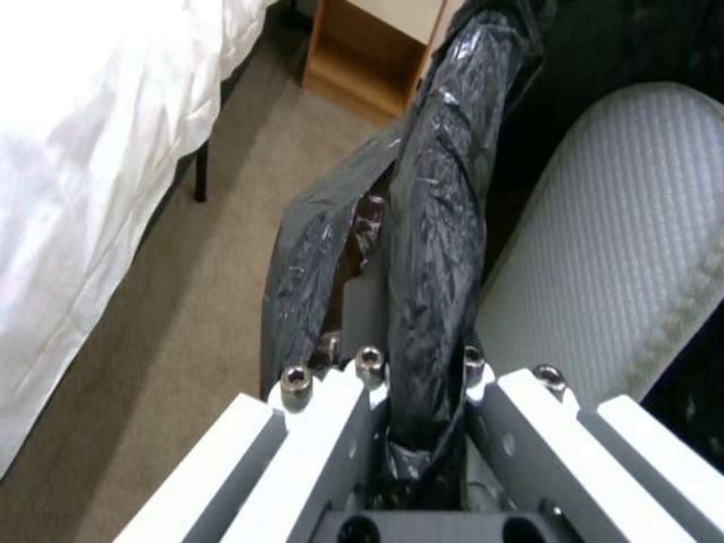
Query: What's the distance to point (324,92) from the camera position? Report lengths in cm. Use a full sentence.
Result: Point (324,92) sits 135.2 cm from the camera.
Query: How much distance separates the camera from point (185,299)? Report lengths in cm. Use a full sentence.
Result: Point (185,299) lies at roughly 75.1 cm from the camera.
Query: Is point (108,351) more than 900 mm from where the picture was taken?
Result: No.
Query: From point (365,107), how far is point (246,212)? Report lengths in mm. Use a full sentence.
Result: Point (365,107) and point (246,212) are 629 mm apart.
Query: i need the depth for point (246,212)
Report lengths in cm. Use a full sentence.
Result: The range from the camera to point (246,212) is 93.3 cm.
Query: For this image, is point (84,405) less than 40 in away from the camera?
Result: Yes.
